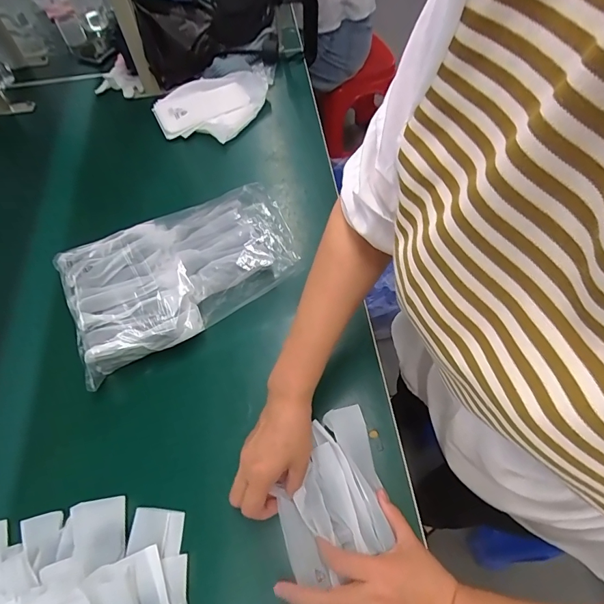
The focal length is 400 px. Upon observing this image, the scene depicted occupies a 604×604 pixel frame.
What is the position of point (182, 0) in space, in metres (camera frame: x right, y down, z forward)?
(-0.238, -0.599, 0.796)

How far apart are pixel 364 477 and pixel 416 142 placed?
346 mm

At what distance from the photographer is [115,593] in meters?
0.36

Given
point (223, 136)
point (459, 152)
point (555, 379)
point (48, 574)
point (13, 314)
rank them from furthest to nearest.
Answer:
1. point (13, 314)
2. point (223, 136)
3. point (48, 574)
4. point (459, 152)
5. point (555, 379)

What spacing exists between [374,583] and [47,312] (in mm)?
1013

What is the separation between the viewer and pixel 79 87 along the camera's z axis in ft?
2.89

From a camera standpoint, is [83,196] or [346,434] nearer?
[346,434]

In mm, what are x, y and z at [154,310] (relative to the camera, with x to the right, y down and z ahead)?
(-190, 11, 518)

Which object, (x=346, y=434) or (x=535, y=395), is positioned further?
(x=346, y=434)

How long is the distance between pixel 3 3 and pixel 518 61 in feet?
4.25

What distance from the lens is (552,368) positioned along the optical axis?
0.697ft

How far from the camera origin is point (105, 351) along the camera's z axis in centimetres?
49.6

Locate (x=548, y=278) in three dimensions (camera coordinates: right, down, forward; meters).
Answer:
(0.129, -0.012, 0.210)

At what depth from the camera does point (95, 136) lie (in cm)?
94.3

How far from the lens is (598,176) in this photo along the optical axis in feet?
0.58

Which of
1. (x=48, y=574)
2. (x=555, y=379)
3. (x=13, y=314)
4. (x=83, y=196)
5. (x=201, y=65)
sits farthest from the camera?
(x=83, y=196)

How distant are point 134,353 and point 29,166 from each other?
82.7 cm

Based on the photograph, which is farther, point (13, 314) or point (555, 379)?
point (13, 314)

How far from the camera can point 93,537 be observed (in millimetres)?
422

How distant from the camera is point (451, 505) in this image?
35.45 inches

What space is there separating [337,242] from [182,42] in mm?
656

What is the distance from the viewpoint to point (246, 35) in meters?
0.92

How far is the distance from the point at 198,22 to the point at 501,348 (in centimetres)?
89.3
